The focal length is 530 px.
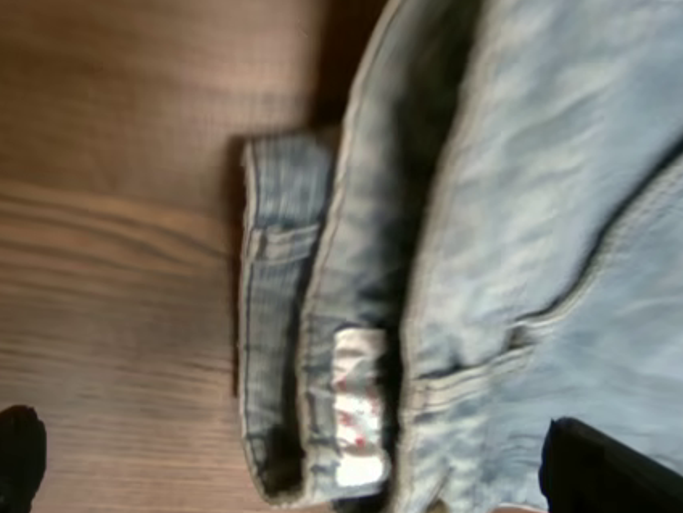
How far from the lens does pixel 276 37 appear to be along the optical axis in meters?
0.162

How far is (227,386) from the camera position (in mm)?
195

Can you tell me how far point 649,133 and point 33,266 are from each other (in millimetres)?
224

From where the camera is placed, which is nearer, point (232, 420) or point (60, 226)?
point (60, 226)

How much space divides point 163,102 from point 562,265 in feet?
0.509

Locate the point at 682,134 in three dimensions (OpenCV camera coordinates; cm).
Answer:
(12.9, -4.6, 20.9)

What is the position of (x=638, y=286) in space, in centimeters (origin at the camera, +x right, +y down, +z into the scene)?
(12.3, 1.2, 22.8)

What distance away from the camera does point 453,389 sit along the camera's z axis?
0.181 metres

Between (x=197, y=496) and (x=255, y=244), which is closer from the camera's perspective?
(x=255, y=244)

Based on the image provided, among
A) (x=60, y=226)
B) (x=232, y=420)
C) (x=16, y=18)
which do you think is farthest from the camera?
(x=232, y=420)

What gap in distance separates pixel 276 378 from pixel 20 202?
0.342 feet

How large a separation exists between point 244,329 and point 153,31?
0.330 feet

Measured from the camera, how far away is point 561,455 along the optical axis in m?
0.093

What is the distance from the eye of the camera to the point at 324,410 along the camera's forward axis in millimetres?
182

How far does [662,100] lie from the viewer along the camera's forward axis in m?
0.201

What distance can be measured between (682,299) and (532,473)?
0.100 metres

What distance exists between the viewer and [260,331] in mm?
183

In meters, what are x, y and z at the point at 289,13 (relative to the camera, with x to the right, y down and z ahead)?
(-0.017, -0.076, 0.161)

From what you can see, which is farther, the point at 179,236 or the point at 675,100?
the point at 675,100

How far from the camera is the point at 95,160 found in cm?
15.8

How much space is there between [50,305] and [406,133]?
12.9cm

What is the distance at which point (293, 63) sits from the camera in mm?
166

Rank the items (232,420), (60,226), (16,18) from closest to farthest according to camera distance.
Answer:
(16,18), (60,226), (232,420)
